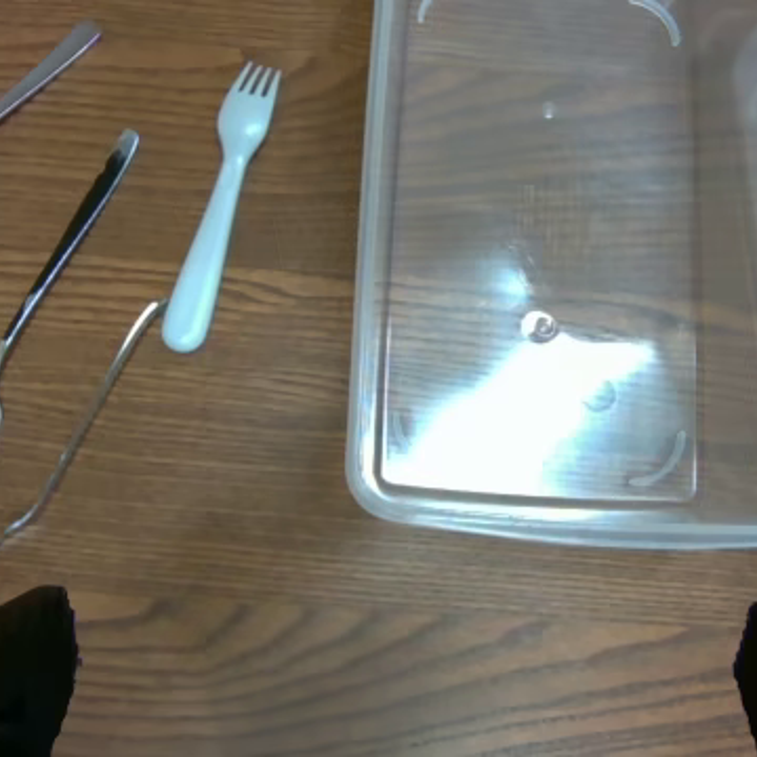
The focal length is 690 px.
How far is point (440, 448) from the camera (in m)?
0.335
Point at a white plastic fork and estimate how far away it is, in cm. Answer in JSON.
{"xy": [247, 108], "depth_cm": 35.1}
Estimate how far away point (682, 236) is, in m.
0.361
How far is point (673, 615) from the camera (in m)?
0.327
